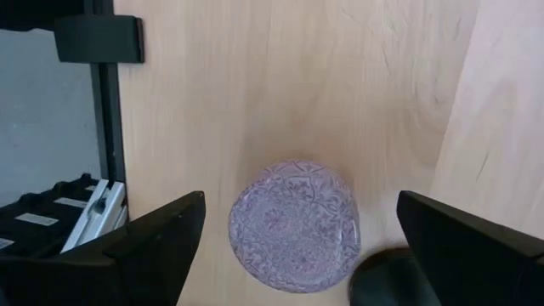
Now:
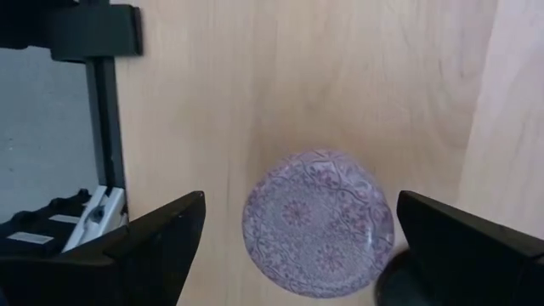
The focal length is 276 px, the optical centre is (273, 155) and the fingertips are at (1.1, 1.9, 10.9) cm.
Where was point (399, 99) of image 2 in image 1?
[379, 118]
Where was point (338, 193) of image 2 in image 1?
[311, 205]
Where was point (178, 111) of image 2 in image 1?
[175, 115]
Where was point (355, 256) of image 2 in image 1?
[325, 259]
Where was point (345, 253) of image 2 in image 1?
[316, 257]
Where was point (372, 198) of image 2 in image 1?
[342, 211]
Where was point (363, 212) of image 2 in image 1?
[333, 222]
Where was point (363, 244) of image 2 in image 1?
[332, 250]
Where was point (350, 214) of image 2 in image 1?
[322, 224]
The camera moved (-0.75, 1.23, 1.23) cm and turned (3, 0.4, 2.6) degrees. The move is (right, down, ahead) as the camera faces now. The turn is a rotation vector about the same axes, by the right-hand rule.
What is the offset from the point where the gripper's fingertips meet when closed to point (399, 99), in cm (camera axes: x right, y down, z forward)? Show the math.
Match in image 1: (379, 118)
Lens distortion: small
Corrected for the turn = (379, 118) rotated by (-3, -0.4, -2.6) degrees = (375, 128)
Shift in y = 128 − 99 = 29 px
Pixels from centre = 128 − 155 = -27 px
Depth = (focal length × move down − pixels from centre × move ahead) ÷ shift = (276 × 1.23 − (-27) × 1.23) ÷ 29 = (339.48 − (-33.21)) ÷ 29 = 372.69 ÷ 29 = 12.9 cm
Right of the camera = (x − centre x) × depth ÷ focal length = (399 − 273) × 12.9 ÷ 276 = 5.9 cm
Down from the camera = (y − centre y) × depth ÷ focal length = (99 − 155) × 12.9 ÷ 276 = -2.6 cm
From the fingertips = (right, down, depth) − fingertips = (5.9, -2.6, 12.9) − (1.1, 1.9, 10.9) = (4.8, -4.5, 2.0) cm
Is that point where the fingertips would close? no
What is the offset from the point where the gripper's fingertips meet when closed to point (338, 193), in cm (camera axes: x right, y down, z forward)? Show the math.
Match in image 1: (311, 205)
Lens distortion: small
Corrected for the turn = (311, 205) rotated by (-3, -0.4, -2.6) degrees = (312, 218)
Shift in x = 312 − 338 = -26 px
Pixels from centre = 312 − 273 = 39 px
Depth = (focal length × move right − pixels from centre × move ahead) ÷ shift = (276 × (-0.75) − 39 × 1.23) ÷ (-26) = (-207 − 47.97) ÷ (-26) = -254.97 ÷ (-26) = 9.8 cm
Right of the camera = (x − centre x) × depth ÷ focal length = (338 − 273) × 9.8 ÷ 276 = 2.3 cm
Down from the camera = (y − centre y) × depth ÷ focal length = (193 − 155) × 9.8 ÷ 276 = 1.3 cm
From the fingertips = (right, down, depth) − fingertips = (2.3, 1.3, 9.8) − (1.1, 1.9, 10.9) = (1.2, -0.6, -1.1) cm
Is that point where the fingertips would close? yes
